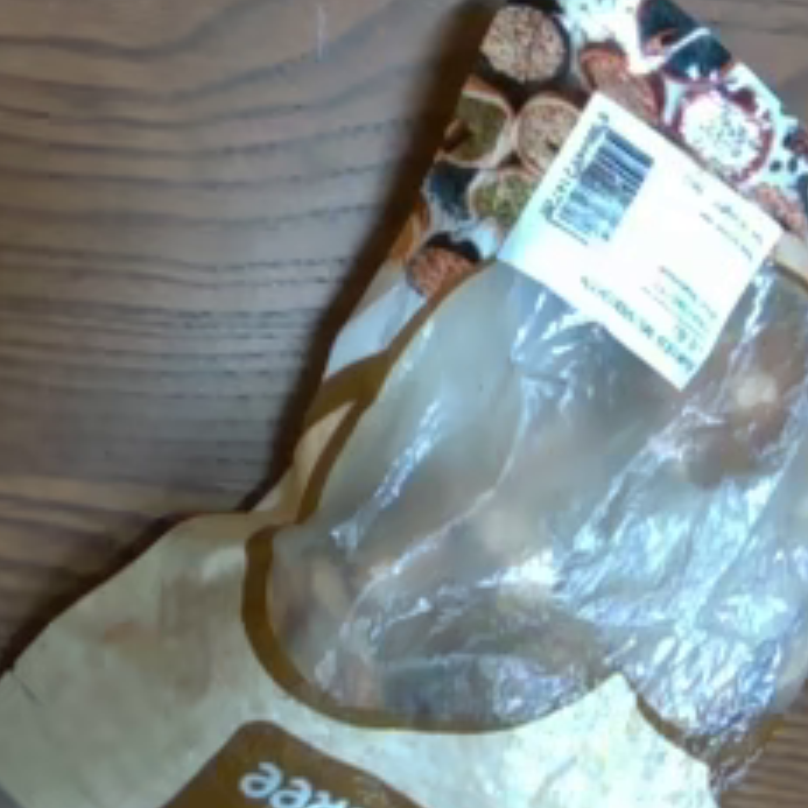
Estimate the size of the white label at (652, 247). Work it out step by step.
Actual size ≈ 4.4 cm
Endpoints: (550, 173), (734, 307)
Size in the image = √((734 − 550)² + (307 − 173)²) = 228 px
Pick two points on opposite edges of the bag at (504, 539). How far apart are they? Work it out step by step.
Actual size ≈ 11.9 cm
Endpoints: (321, 380), (752, 754)
Size in the image = √((752 − 321)² + (754 − 380)²) = 571 px
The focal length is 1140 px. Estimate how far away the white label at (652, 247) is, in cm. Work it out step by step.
Distance from the camera = focal length × actual size ÷ size in the image = 1140 × 4.4 ÷ 228 = 22.0 cm
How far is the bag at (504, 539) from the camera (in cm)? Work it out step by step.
Distance from the camera = focal length × actual size ÷ size in the image = 1140 × 11.9 ÷ 571 = 23.8 cm
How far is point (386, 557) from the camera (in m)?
0.220
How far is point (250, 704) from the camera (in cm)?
22.7
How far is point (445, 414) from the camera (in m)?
0.219
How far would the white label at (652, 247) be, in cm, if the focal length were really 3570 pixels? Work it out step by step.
Distance from the camera = focal length × actual size ÷ size in the image = 3570 × 4.4 ÷ 228 = 68.9 cm
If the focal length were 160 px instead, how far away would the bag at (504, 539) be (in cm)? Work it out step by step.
Distance from the camera = focal length × actual size ÷ size in the image = 160 × 11.9 ÷ 571 = 3.3 cm
